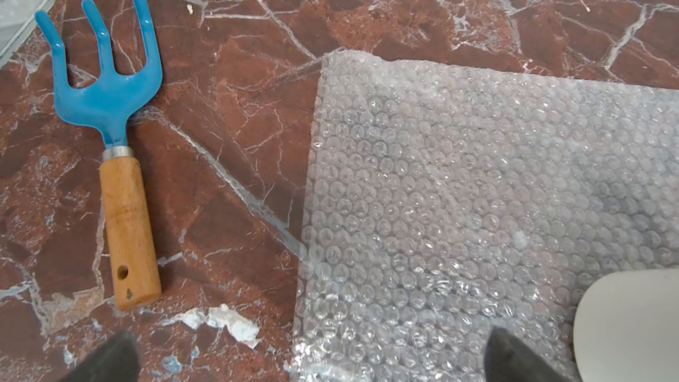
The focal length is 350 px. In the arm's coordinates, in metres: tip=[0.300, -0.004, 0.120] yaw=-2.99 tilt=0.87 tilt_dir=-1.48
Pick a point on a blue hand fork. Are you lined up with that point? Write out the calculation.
Blue hand fork: pixel (122, 174)
Spot straight below the gripper: (295, 329)
Offset right in the picture ≈ -0.102 m
Offset up in the picture ≈ 0.076 m
Picture right, in the arm's axes = (cos(yaw), sin(yaw)) = (cos(-2.99), sin(-2.99)) = (-0.989, -0.151)
Picture up, in the arm's axes = (-sin(yaw), cos(yaw)) = (0.151, -0.989)
Move = offset right × picture right + offset up × picture up = -0.102 × (-0.989, -0.151) + 0.076 × (0.151, -0.989) = (0.112, -0.060) m
Target = tip + move = (0.300, -0.004) + (0.112, -0.060) = (0.412, -0.064) m
Length of the move = √(0.112² + (-0.060)²) = 0.127 m
Lined up (within 0.02 m)? 0.127 ≥ 0.02, so no
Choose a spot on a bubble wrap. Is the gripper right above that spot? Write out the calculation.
Bubble wrap: pixel (514, 192)
Spot straight below the gripper: (295, 329)
Offset right in the picture ≈ 0.144 m
Offset up in the picture ≈ 0.076 m
Picture right, in the arm's axes = (cos(yaw), sin(yaw)) = (cos(-2.99), sin(-2.99)) = (-0.989, -0.151)
Picture up, in the arm's axes = (-sin(yaw), cos(yaw)) = (0.151, -0.989)
Move = offset right × picture right + offset up × picture up = 0.144 × (-0.989, -0.151) + 0.076 × (0.151, -0.989) = (-0.131, -0.097) m
Target = tip + move = (0.300, -0.004) + (-0.131, -0.097) = (0.169, -0.101) m
Length of the move = √((-0.131)² + (-0.097)²) = 0.163 m
Lined up (within 0.02 m)? 0.163 ≥ 0.02, so no
